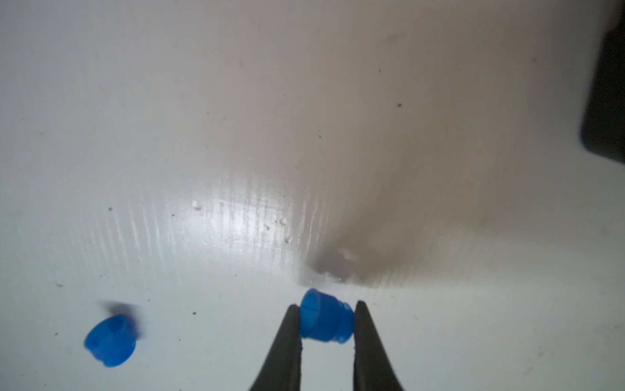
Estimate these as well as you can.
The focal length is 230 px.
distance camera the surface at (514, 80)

approx. 7.7cm

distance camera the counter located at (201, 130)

approx. 8.7cm

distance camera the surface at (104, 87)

approx. 8.2cm

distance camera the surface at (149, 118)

approx. 8.6cm

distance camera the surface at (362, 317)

approx. 8.5cm

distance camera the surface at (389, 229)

approx. 10.2cm

